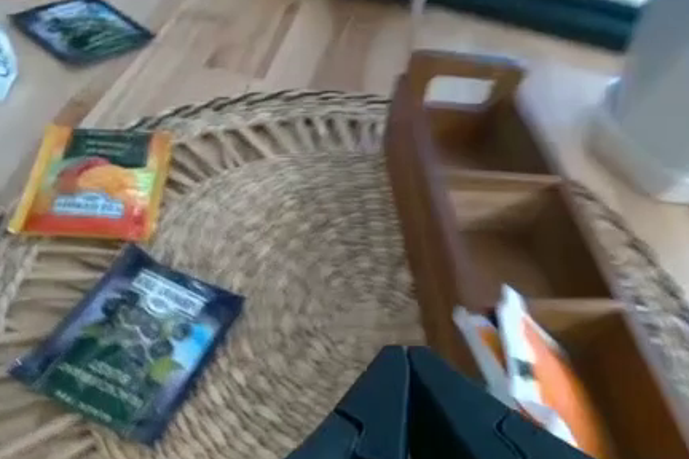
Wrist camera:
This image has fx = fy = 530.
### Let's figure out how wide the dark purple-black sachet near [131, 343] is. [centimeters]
Close to 6.2 centimeters.

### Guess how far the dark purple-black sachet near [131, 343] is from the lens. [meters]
Roughly 0.212 meters from the viewpoint.

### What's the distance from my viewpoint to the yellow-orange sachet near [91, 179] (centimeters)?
It's about 26.2 centimeters away.

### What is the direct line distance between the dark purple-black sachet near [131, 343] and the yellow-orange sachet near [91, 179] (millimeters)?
I'd say 101 millimeters.

